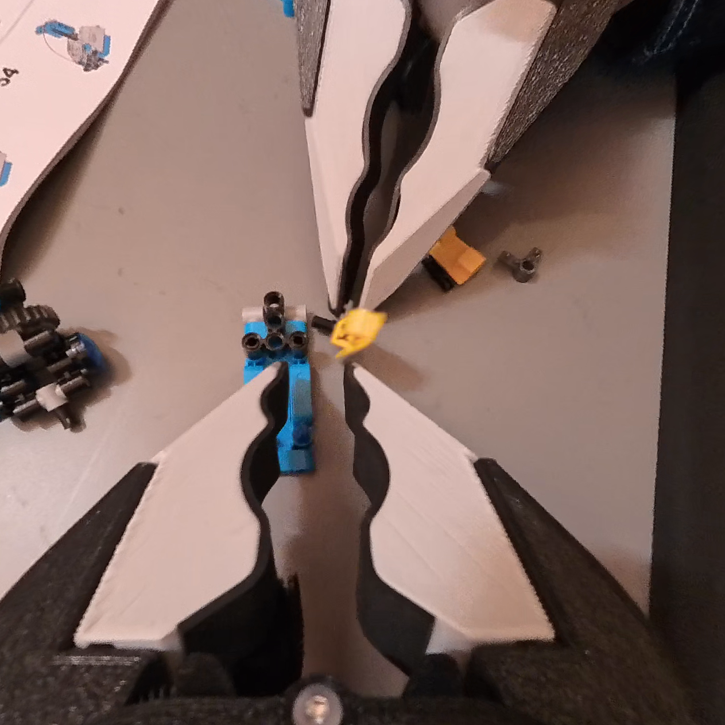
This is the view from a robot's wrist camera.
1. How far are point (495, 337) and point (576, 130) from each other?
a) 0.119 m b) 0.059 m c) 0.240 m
a) 0.119 m
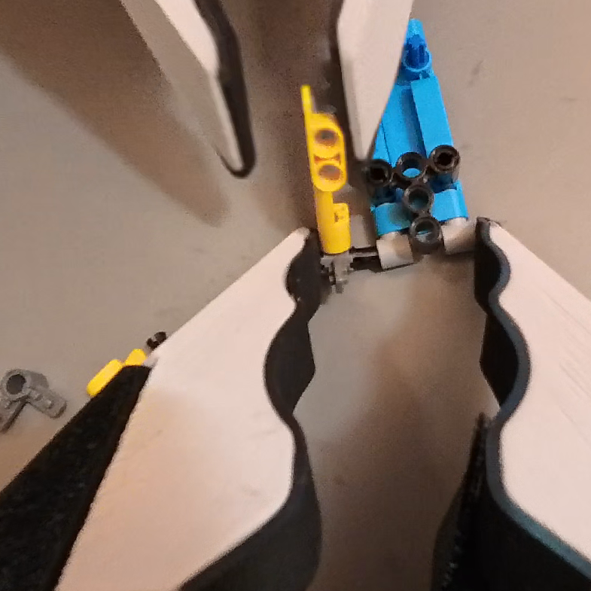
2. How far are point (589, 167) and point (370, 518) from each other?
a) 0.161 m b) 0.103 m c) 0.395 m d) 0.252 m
b) 0.103 m
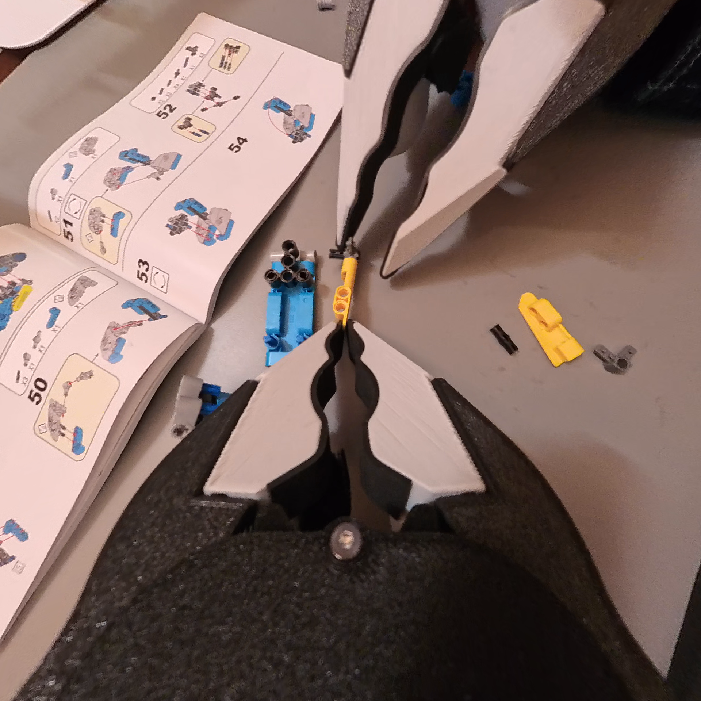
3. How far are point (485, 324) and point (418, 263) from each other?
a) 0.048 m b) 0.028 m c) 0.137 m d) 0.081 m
a) 0.048 m
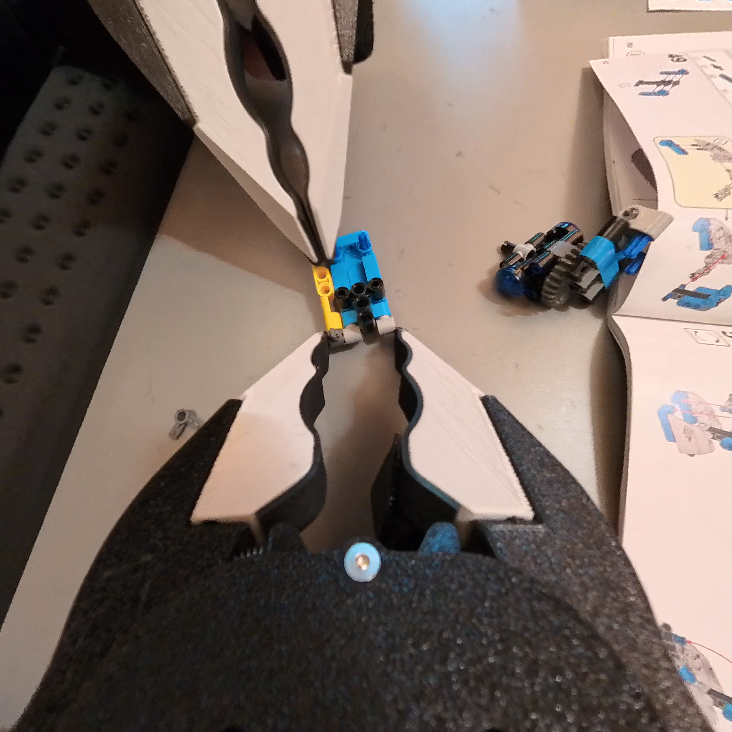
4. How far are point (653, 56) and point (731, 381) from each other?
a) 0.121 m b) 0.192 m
b) 0.192 m
